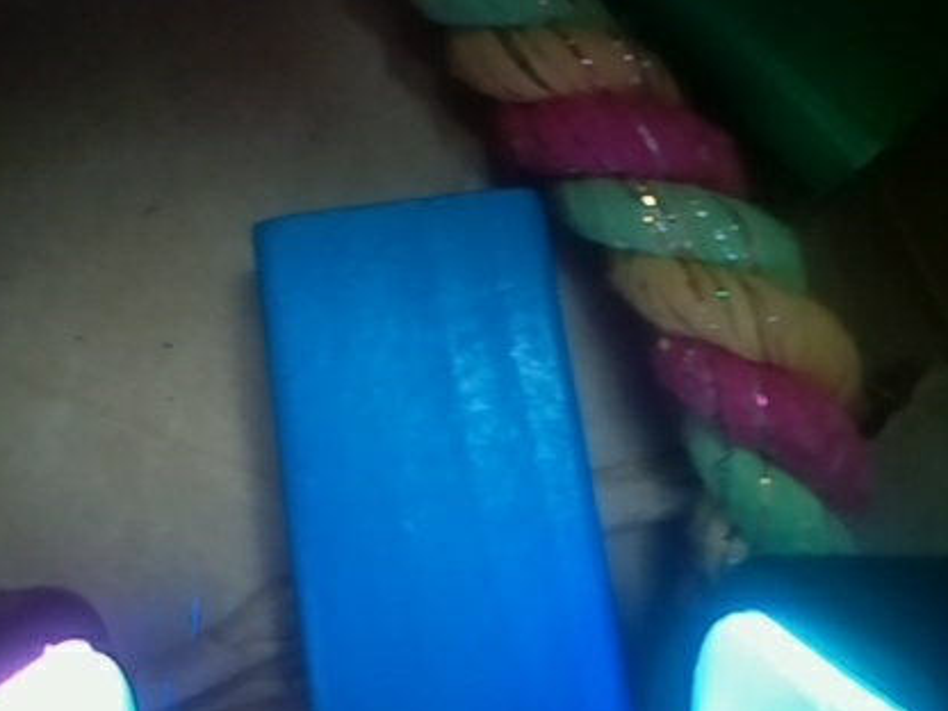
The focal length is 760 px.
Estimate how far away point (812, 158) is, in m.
0.077
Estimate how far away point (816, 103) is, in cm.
7.5
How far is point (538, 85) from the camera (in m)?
0.084
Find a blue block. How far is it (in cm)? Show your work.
Pixel: (463, 655)
Endpoints: (293, 547), (593, 501)
Apparent size = sqrt((593 - 293)^2 + (547 - 501)^2) = 304 px
Real size: about 3.0 cm
Depth = focal length * real size / apparent size = 760 * 3.0 / 304 = 7.5 cm
